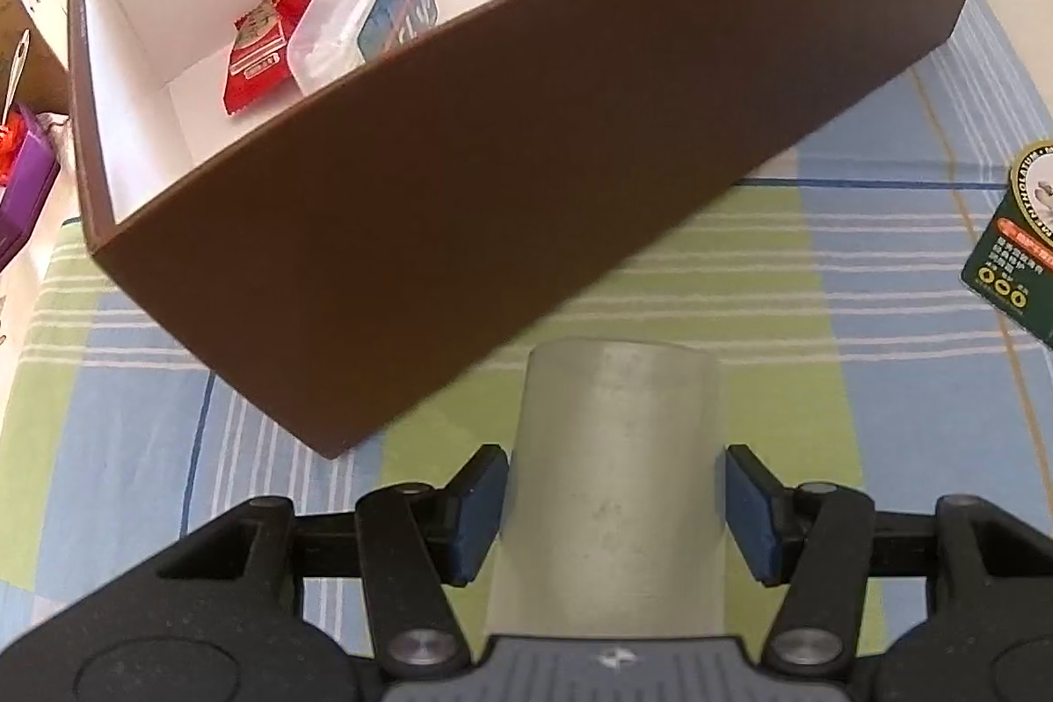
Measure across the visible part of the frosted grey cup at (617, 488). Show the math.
Real size ≈ 4.0 cm
Opposite edges: (508, 484), (717, 492)
Apparent size = √((717 - 508)² + (492 - 484)²) = 209 px
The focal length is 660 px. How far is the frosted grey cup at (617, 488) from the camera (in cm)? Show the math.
Depth = focal length × real size / apparent size = 660 × 4.0 / 209 = 12.6 cm
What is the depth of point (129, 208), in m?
0.110
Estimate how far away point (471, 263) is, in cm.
16.1
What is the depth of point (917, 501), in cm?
17.8
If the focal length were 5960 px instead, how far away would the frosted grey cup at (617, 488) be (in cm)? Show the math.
Depth = focal length × real size / apparent size = 5960 × 4.0 / 209 = 114.1 cm
